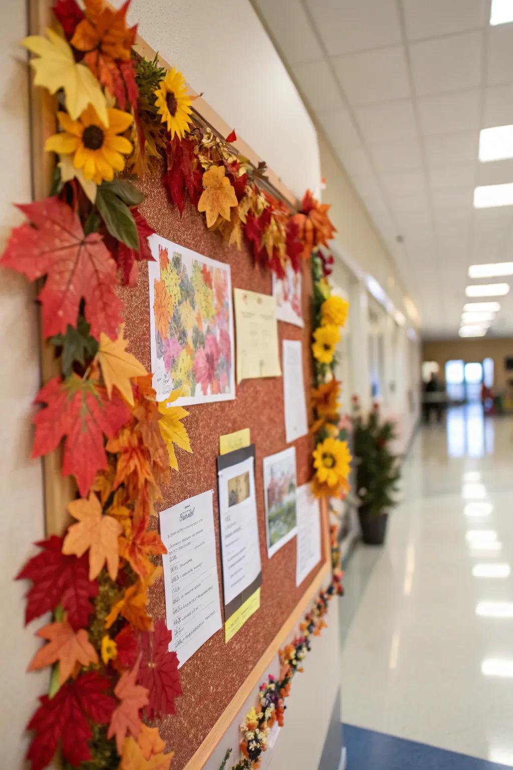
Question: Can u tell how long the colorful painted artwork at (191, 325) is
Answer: roughly 26.5 cm

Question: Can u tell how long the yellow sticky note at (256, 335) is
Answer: roughly 17.8 cm

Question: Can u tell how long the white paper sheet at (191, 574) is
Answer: roughly 26.7 cm

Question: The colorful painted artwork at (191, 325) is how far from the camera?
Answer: roughly 127.7 cm

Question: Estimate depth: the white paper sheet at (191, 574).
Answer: roughly 124.4 cm

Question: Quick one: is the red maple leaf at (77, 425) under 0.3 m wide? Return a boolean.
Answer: true

